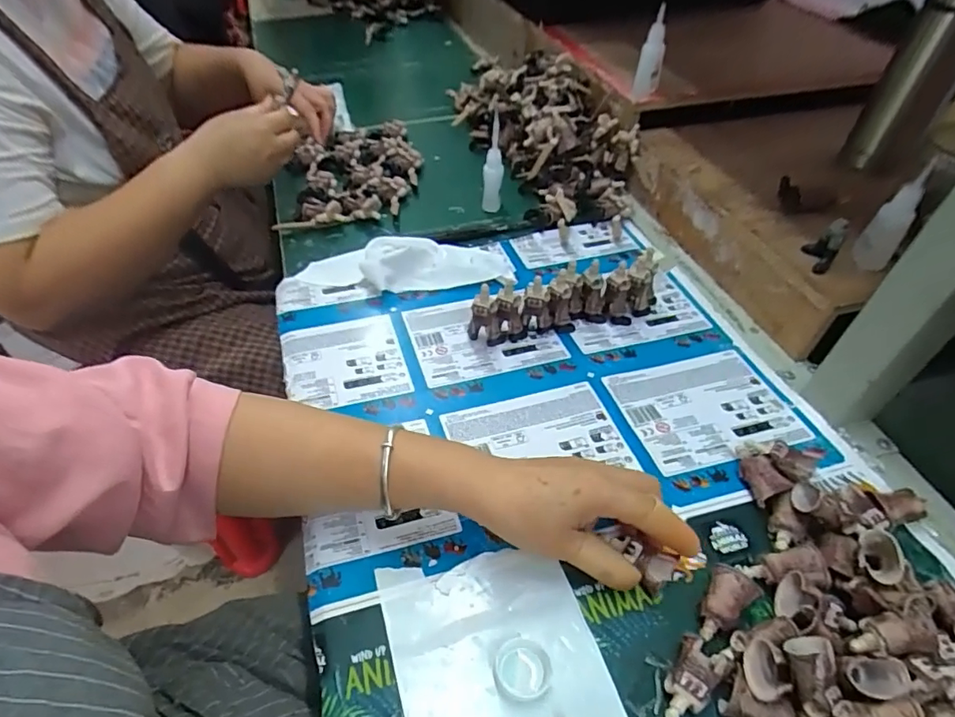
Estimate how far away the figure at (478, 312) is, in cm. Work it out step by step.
Opposite edges: (485, 284), (476, 340)
Actual size ≈ 5.1 cm
Size in the image = √((485 − 476)² + (340 − 284)²) = 57 px
Focal length ≈ 530 px
Distance from the camera = focal length × actual size ÷ size in the image = 530 × 5.1 ÷ 57 = 47.4 cm
